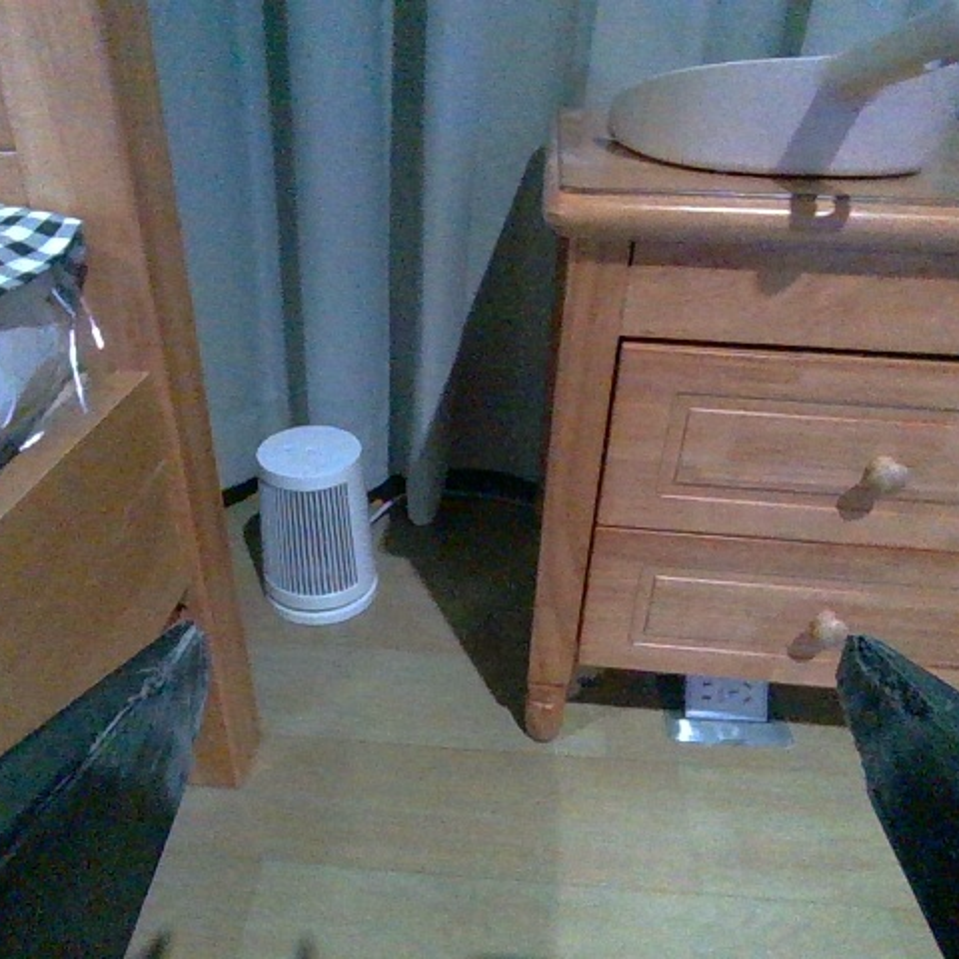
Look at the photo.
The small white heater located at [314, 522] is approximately 12.1 centimetres in width.
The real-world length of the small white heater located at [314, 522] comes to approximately 22.8 centimetres.
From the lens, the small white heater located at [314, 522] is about 85.8 centimetres away.
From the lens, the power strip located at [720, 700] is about 79.7 centimetres away.
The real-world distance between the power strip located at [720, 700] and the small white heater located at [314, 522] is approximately 45.6 centimetres.
